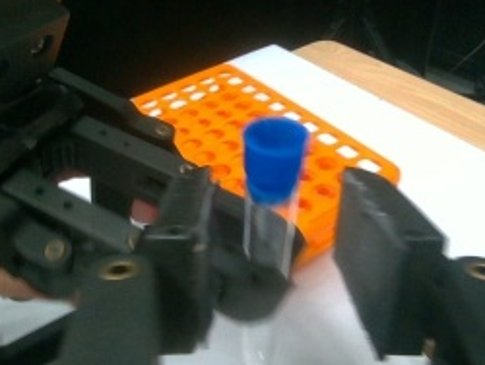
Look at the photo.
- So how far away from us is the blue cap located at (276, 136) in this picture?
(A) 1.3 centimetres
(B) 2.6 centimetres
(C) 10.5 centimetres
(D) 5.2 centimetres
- C
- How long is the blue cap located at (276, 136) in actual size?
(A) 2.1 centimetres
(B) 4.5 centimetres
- A
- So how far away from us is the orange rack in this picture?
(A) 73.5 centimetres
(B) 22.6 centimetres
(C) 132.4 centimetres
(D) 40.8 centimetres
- D
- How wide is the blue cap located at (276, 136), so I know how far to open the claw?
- 1.4 centimetres
